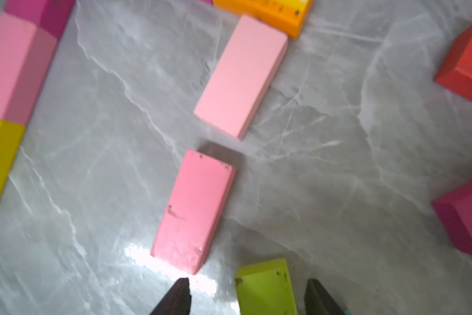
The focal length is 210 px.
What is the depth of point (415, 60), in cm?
12.3
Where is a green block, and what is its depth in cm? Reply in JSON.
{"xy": [269, 308], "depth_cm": 11.0}
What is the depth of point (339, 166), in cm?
12.4
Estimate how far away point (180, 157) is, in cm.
13.3
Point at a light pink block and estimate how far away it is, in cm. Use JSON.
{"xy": [240, 74], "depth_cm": 11.7}
